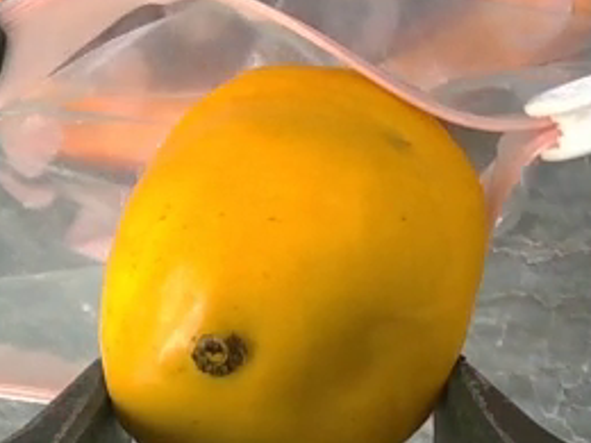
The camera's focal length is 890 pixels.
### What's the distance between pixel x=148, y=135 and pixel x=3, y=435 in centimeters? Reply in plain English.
Close to 24.7 centimeters.

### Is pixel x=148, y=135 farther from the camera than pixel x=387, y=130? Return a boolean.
True

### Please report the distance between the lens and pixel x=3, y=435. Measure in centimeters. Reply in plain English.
The depth is 37.2 centimeters.

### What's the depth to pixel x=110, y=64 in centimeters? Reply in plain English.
Roughly 16.6 centimeters.

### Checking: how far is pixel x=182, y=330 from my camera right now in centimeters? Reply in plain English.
Pixel x=182, y=330 sits about 11.3 centimeters away.

